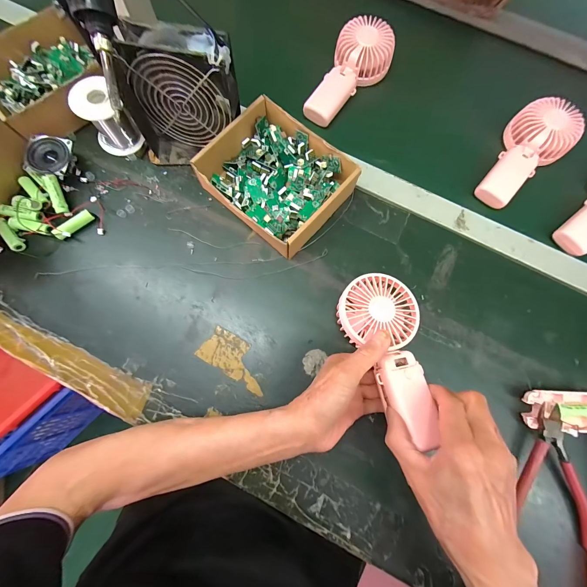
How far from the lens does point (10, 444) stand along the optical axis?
64.8 centimetres

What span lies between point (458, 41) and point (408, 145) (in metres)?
0.210

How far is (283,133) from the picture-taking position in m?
0.373

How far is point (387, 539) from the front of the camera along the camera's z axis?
0.291 meters

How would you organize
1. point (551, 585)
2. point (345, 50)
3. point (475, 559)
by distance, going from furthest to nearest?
point (345, 50), point (551, 585), point (475, 559)

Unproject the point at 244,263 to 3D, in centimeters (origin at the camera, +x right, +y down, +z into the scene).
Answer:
(-6.4, -3.9, 35.3)

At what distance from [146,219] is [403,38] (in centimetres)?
69.3

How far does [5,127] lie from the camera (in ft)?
1.081

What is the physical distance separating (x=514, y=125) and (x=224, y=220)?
1.464ft

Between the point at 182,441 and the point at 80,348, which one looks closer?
the point at 182,441

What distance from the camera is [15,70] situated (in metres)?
0.367

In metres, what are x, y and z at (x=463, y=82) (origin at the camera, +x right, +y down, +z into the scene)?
(0.391, -0.488, 0.626)

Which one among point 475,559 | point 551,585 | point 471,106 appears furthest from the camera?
point 471,106

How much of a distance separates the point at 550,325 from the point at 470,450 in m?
0.249

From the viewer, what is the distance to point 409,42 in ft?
2.004

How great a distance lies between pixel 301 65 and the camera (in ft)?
2.350

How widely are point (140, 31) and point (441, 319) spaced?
47.6cm

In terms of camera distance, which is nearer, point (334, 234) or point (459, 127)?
point (334, 234)

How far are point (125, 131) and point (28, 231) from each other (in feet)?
0.588

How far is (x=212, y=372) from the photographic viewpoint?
0.325m

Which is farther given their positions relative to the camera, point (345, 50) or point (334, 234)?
point (345, 50)

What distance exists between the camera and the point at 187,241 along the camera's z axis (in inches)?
14.08

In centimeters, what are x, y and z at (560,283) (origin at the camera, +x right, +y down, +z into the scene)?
(35.5, -1.4, 36.1)
